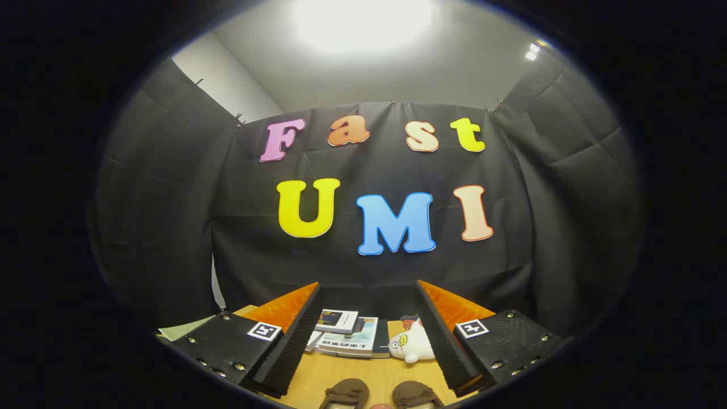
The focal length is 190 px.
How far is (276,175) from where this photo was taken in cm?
90.1

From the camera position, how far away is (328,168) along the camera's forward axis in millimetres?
891

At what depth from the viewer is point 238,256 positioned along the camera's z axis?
0.810m

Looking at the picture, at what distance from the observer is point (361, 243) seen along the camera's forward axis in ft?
2.647

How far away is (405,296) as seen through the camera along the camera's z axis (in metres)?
0.741

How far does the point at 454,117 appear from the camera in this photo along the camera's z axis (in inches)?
35.70

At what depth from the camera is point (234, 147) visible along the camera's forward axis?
0.926m

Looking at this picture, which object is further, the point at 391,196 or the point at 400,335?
the point at 391,196

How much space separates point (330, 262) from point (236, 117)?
135.7 cm

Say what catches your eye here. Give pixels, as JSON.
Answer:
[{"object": "wooden table", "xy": [346, 372]}]

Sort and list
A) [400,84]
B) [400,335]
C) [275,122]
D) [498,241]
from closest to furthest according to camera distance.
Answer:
[400,335] → [498,241] → [275,122] → [400,84]

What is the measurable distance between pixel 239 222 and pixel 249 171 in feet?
1.133

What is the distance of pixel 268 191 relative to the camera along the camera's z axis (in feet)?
2.890

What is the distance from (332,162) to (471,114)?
3.084ft

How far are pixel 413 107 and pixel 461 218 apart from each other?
79.8cm

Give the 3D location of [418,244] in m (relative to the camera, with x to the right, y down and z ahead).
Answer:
(0.220, 0.164, 0.783)

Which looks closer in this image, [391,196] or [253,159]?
[391,196]

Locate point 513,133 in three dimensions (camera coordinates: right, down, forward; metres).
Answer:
(0.869, -0.540, 0.759)
